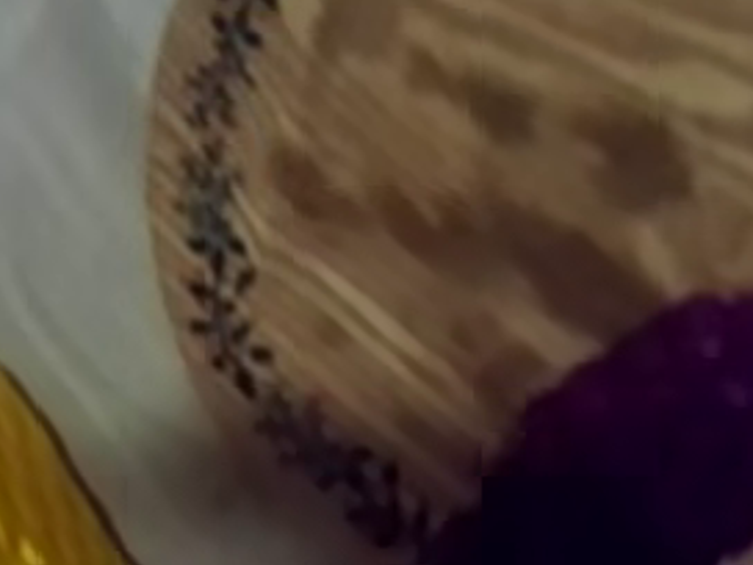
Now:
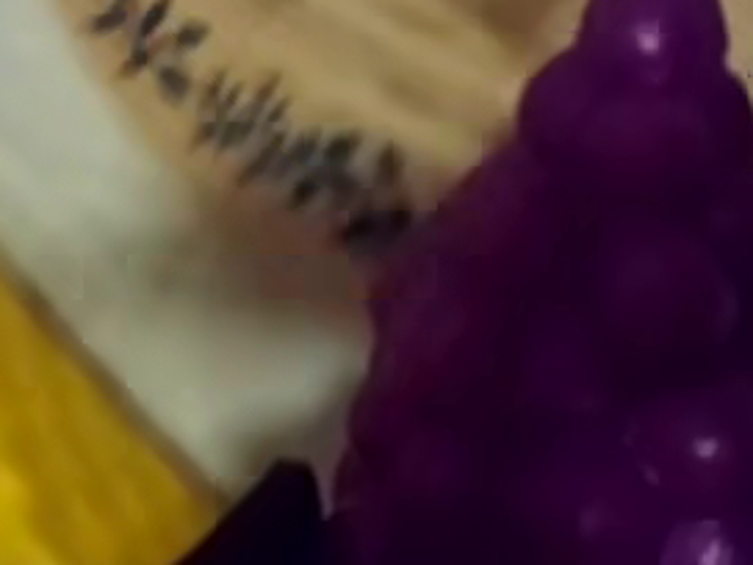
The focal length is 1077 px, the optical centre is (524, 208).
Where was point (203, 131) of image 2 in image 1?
[263, 423]
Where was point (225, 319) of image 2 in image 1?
[251, 556]
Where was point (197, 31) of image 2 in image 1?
[270, 349]
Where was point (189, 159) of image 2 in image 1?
[248, 440]
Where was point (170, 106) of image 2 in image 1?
[246, 398]
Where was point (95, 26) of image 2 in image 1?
[195, 326]
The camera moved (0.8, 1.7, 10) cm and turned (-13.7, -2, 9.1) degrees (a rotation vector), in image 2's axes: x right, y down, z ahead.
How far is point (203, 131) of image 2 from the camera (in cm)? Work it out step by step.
Match in image 1: (263, 423)
Lens distortion: too large to triangulate
Depth ≈ 23.9 cm
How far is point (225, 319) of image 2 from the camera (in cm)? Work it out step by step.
Match in image 1: (251, 556)
Lens distortion: too large to triangulate
Depth ≈ 25.8 cm
